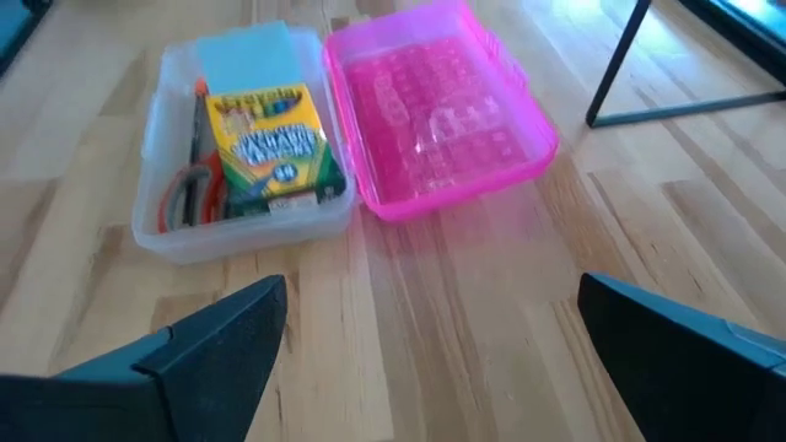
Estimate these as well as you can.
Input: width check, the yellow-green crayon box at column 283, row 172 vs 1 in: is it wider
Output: yes
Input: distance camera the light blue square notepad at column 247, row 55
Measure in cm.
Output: It's roughly 31 cm from the lens.
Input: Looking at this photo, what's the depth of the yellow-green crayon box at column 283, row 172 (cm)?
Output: About 25 cm.
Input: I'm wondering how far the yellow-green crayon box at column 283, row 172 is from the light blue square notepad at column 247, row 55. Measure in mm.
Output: About 125 mm apart.
